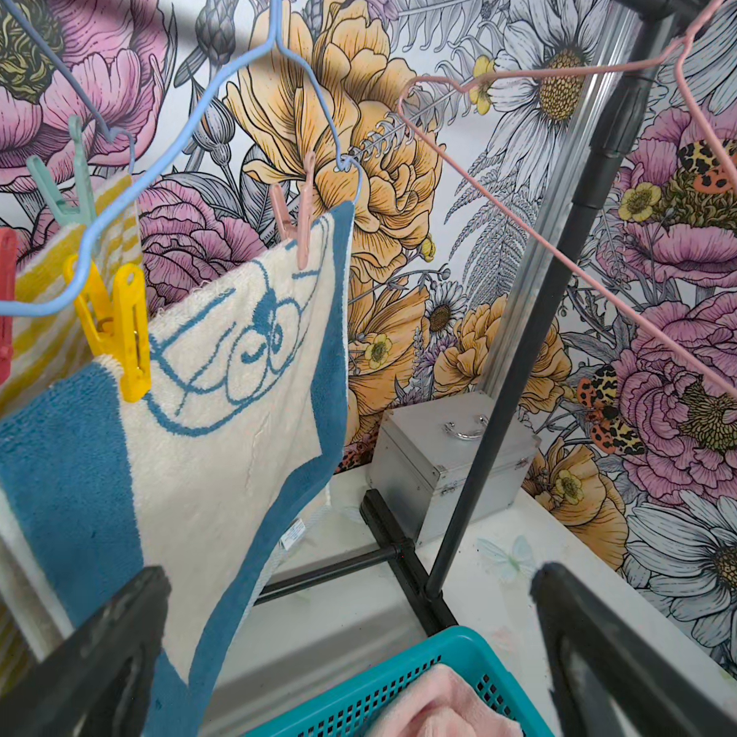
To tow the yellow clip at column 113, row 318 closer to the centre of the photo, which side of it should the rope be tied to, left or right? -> right
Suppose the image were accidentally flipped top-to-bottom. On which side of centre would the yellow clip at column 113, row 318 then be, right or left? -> left
